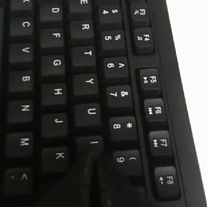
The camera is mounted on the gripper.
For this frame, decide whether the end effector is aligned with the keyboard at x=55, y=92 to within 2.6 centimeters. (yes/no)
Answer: No.
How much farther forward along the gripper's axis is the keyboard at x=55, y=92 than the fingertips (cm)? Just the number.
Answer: 4.1
